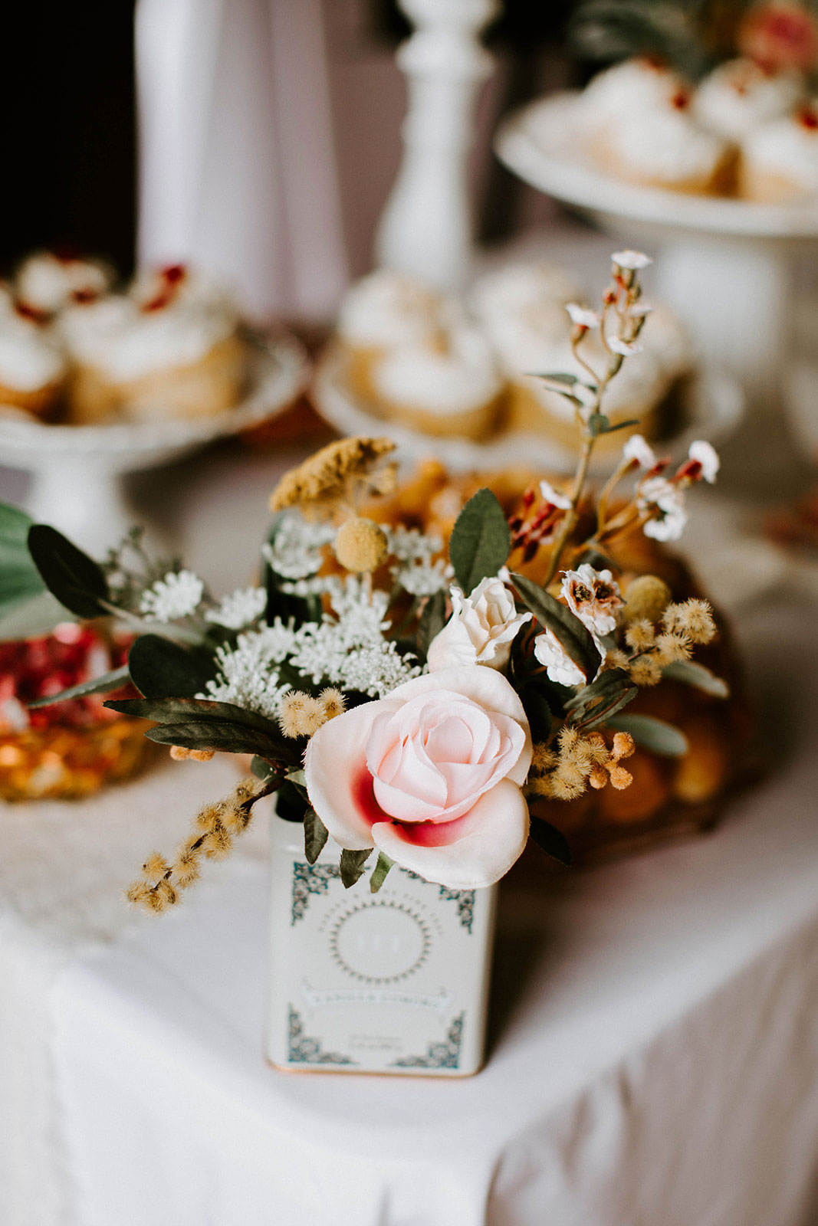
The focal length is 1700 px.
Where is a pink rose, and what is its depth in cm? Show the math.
Position in the image: (429, 776)
Endpoints: (304, 771), (525, 776)
Size in pixels = sqrt((525 - 304)**2 + (776 - 771)**2) = 221 px
Actual size ~ 7.3 cm
Depth = focal length * actual size / size in pixels = 1700 * 7.3 / 221 = 56.2 cm
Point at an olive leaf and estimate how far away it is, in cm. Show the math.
Position in the image: (560, 624)
Endpoints: (515, 574), (599, 668)
Size in pixels = sqrt((599 - 515)**2 + (668 - 574)**2) = 126 px
Actual size ~ 4.3 cm
Depth = focal length * actual size / size in pixels = 1700 * 4.3 / 126 = 58.0 cm
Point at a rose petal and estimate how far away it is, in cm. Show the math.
Position in the image: (468, 845)
Endpoints: (392, 858), (527, 824)
Size in pixels = sqrt((527 - 392)**2 + (858 - 824)**2) = 139 px
Actual size ~ 4.6 cm
Depth = focal length * actual size / size in pixels = 1700 * 4.6 / 139 = 56.3 cm
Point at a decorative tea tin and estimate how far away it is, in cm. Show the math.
Position in the image: (373, 968)
Endpoints: (272, 892), (481, 1048)
Size in pixels = sqrt((481 - 272)**2 + (1048 - 892)**2) = 261 px
Actual size ~ 9.9 cm
Depth = focal length * actual size / size in pixels = 1700 * 9.9 / 261 = 64.5 cm
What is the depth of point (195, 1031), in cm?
69.7
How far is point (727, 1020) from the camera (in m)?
0.755
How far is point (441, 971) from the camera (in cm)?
64.7
